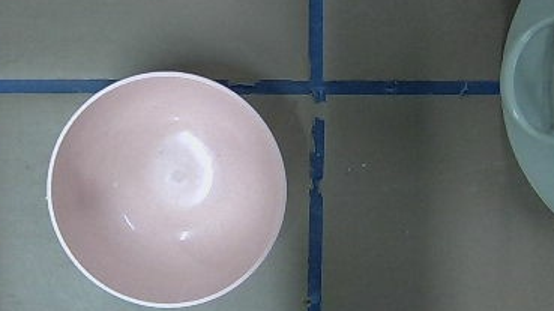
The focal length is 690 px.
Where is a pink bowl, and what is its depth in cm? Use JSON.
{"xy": [168, 182], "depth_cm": 48.6}
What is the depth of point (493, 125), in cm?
48.9
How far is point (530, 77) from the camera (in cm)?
41.8
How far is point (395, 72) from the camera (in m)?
0.483
